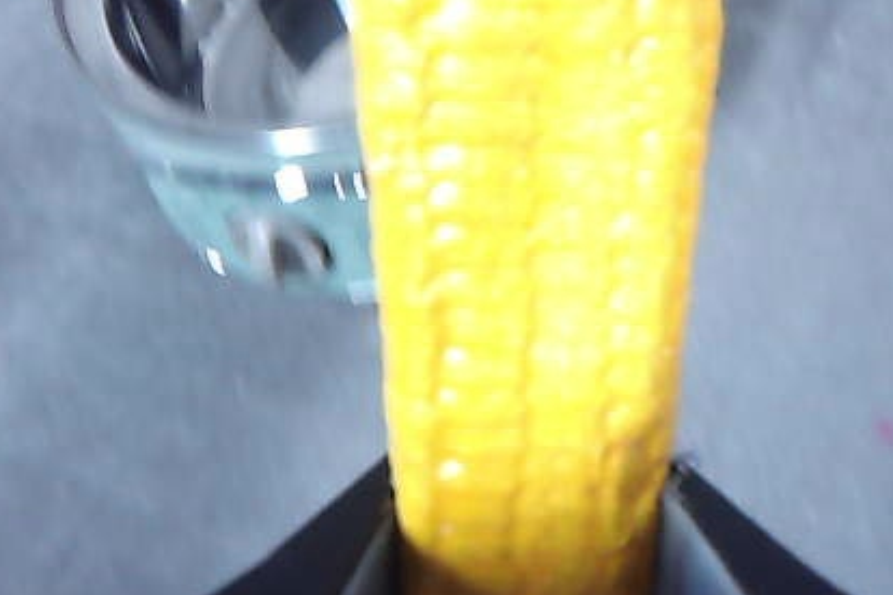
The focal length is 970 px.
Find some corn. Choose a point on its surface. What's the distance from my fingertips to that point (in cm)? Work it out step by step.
Where the fingertips would meet: pixel (542, 475), depth ≈ 13.4 cm
Corn: pixel (531, 203), depth ≈ 9.2 cm
Forward = object depth - fingertip depth = 9.2 - 13.4 = -4.2 cm
Right of the fingertips ≈ -0.1 cm
Down from the fingertips ≈ -3.4 cm
Total distance = √(forward² + right² + down²) = √((-4.2)² + (-0.1)² + (-3.4)²) = 5.4 cm
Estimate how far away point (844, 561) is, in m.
0.374
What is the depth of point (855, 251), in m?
0.435
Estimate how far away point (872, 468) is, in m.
0.389
